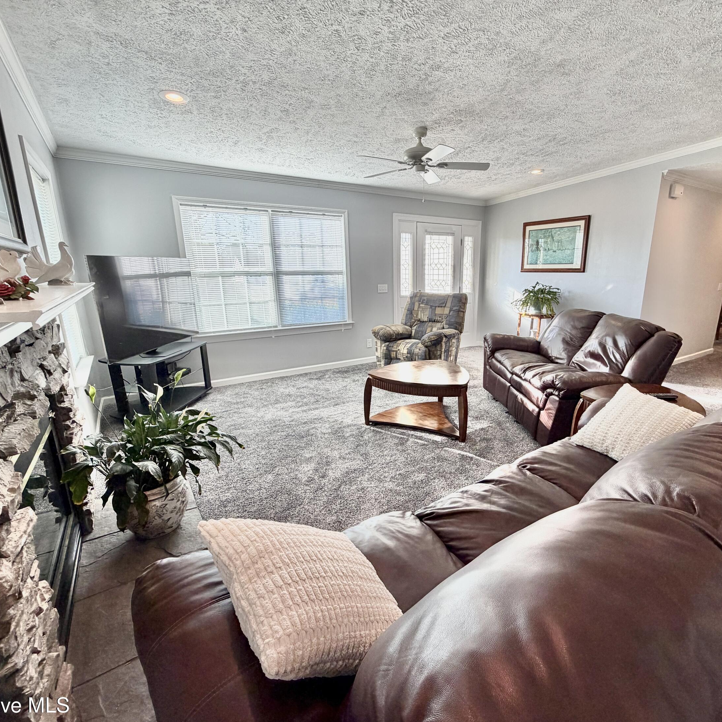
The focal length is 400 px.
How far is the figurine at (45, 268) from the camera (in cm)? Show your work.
Edge pixels: (24, 262), (73, 262)
True size ≈ 22.0 cm
Apparent size = 73 - 24 = 49 px
Depth = focal length * true size / apparent size = 400 * 22.0 / 49 = 179.6 cm
